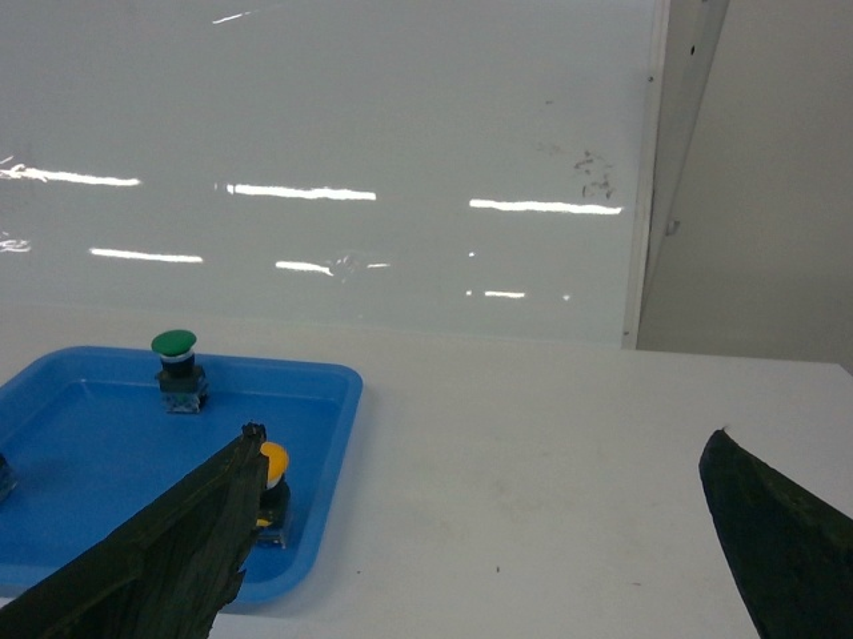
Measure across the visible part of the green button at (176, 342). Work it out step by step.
Physical size ~ 3.7 cm
Edges: (152, 342), (193, 342)
Apparent size = 193 - 152 = 41 px
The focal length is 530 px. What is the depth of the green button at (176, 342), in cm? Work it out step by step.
Depth = focal length * physical size / apparent size = 530 * 3.7 / 41 = 47.8 cm
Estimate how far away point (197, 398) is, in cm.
50.0
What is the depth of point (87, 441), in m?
0.473
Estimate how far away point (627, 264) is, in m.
0.681
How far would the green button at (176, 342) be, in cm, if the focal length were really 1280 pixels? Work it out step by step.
Depth = focal length * physical size / apparent size = 1280 * 3.7 / 41 = 115.5 cm
